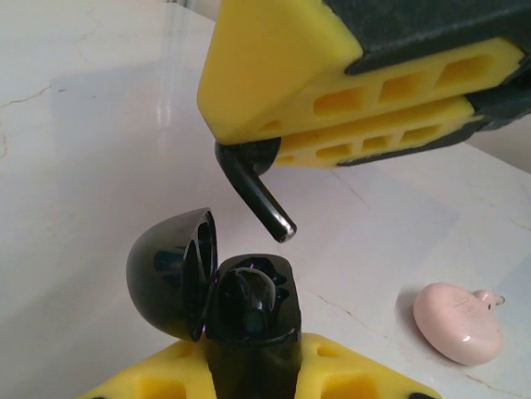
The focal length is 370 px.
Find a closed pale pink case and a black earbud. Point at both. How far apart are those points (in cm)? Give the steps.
Closed pale pink case: pixel (458, 321), depth ≈ 19.6 cm
Black earbud: pixel (256, 193), depth ≈ 8.3 cm
Gap across the image ≈ 12.7 cm
Depth gap = 19.6 − 8.3 = 11.3 cm
Distance = √(gap across the image² + depth gap²) = √(12.7² + 11.3²) = 17.0 cm
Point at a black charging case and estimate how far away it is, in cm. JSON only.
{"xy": [250, 390], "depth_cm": 7.4}
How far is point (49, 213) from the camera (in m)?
0.20
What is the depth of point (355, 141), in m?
0.09
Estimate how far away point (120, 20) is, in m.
0.49
